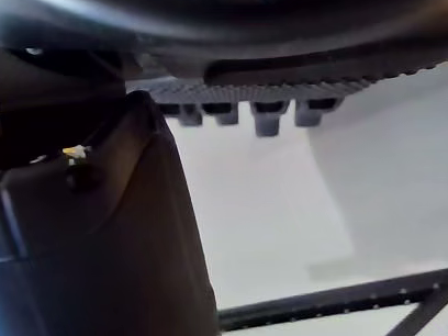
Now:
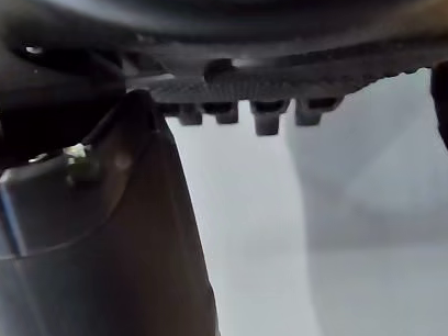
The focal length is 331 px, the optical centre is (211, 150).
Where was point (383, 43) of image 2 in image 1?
on the gripper
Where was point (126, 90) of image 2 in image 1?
on the gripper
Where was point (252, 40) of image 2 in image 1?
on the gripper
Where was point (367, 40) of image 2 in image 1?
on the gripper
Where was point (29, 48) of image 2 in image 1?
on the gripper
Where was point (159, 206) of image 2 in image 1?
on the gripper
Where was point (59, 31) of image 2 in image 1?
on the gripper
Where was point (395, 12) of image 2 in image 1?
on the gripper
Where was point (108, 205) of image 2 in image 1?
on the gripper
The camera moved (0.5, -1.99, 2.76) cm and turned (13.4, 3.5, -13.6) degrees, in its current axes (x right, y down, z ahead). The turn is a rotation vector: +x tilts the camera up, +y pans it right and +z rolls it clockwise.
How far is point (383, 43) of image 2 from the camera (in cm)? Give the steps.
Same point in image 1: it moves with the camera, so can't triangulate
Depth ≈ 6.5 cm
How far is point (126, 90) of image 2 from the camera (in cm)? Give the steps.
Same point in image 1: it moves with the camera, so can't triangulate
Depth ≈ 7.2 cm
